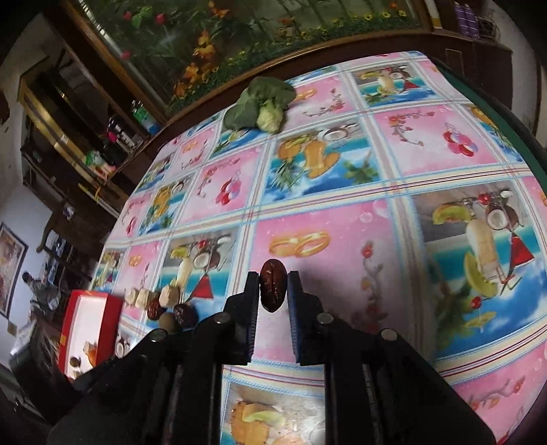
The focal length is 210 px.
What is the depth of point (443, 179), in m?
0.135
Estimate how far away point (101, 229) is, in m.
2.571
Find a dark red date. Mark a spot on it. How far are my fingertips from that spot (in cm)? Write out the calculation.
Where the fingertips would meet: at (273, 283), depth ≈ 12.9 cm
Dark red date: at (272, 289), depth ≈ 11.4 cm
Forward = object depth - fingertip depth = 11.4 - 12.9 = -1.5 cm
Right of the fingertips ≈ 0.0 cm
Down from the fingertips ≈ -0.1 cm
Total distance = √(forward² + right² + down²) = √((-1.5)² + 0.0² + (-0.1)²) = 1.5 cm
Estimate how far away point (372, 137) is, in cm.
20.2
